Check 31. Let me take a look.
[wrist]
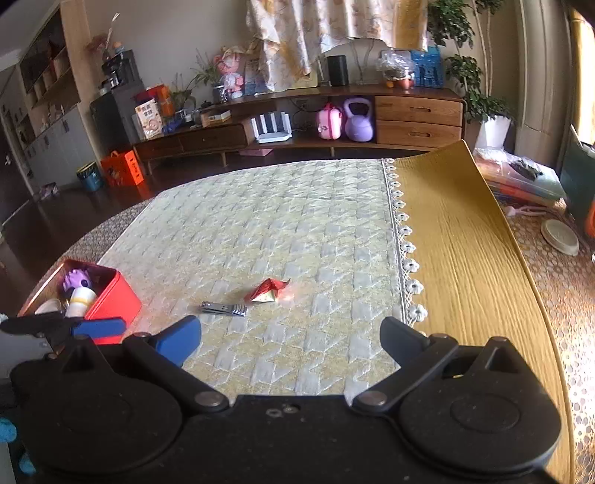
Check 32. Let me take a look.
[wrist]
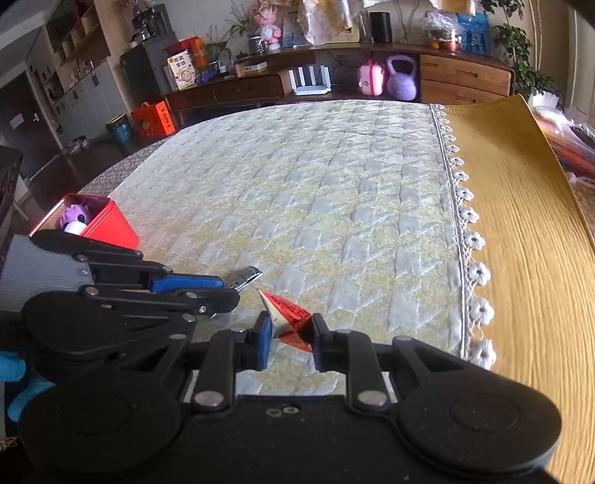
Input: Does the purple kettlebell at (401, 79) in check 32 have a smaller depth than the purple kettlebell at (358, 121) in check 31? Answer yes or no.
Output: Yes.
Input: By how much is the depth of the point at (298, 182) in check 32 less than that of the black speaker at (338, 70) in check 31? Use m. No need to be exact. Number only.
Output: 1.1
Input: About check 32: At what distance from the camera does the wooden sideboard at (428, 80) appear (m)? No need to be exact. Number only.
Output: 1.1
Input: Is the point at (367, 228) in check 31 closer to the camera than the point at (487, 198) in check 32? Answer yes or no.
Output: No.
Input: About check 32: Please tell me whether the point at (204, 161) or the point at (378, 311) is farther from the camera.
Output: point at (204, 161)
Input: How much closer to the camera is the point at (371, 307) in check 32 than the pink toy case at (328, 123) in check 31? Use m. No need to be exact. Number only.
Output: 1.3
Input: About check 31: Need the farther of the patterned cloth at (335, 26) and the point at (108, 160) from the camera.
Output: point at (108, 160)
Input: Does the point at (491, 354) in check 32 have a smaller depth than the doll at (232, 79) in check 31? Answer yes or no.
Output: Yes.
